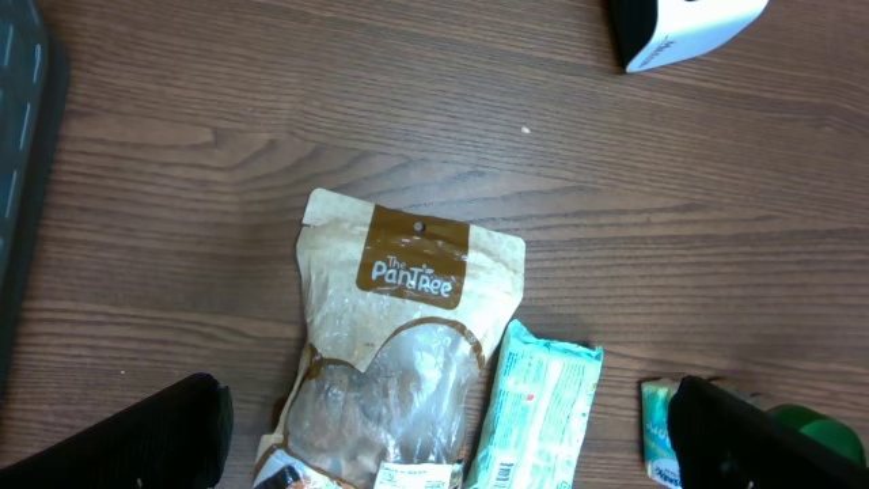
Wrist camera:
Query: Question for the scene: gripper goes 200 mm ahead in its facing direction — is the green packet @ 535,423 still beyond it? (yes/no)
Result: no
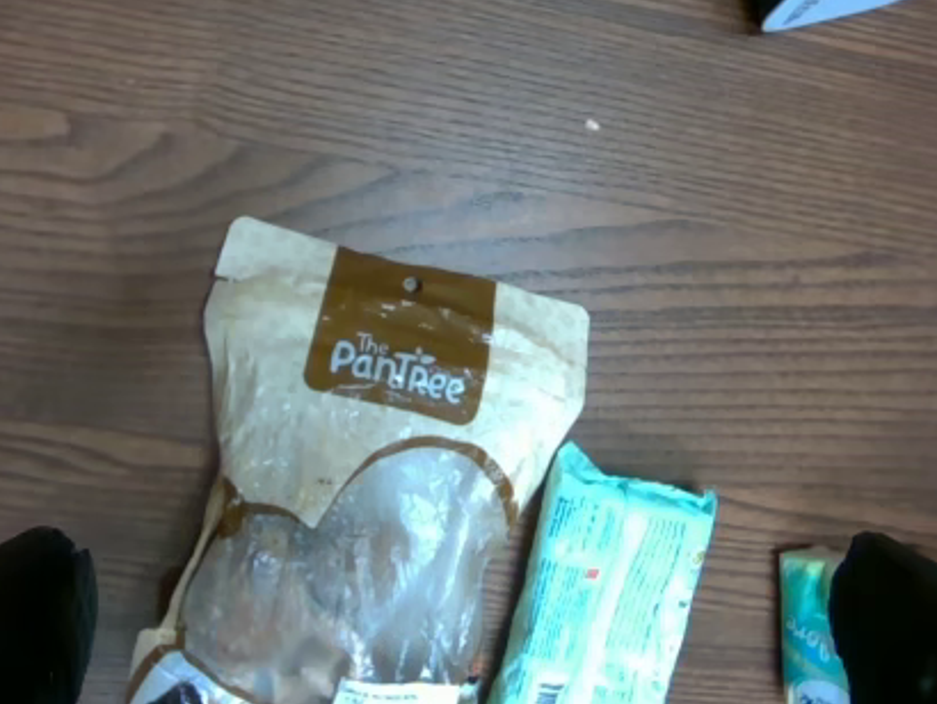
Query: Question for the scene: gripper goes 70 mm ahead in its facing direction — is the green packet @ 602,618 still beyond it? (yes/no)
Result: yes
